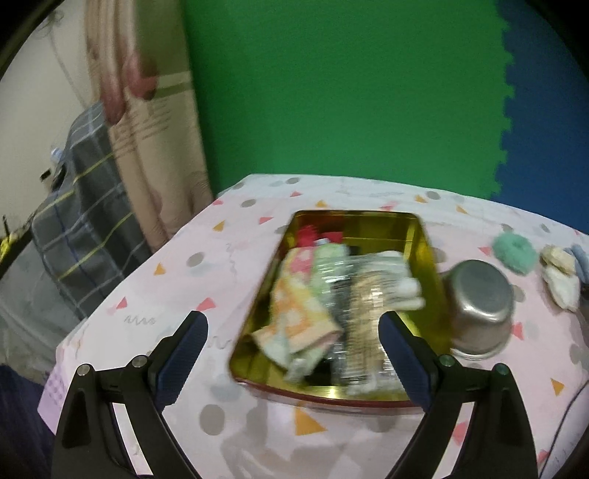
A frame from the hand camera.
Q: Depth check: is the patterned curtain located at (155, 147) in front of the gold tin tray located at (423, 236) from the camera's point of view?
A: Nope
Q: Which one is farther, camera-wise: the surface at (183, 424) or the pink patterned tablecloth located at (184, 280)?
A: pink patterned tablecloth located at (184, 280)
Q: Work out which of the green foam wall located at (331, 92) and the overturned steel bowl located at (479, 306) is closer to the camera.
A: overturned steel bowl
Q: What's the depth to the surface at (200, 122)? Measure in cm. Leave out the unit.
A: 57.2
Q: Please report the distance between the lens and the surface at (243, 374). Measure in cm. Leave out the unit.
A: 17.5
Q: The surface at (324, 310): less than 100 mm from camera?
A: Nope
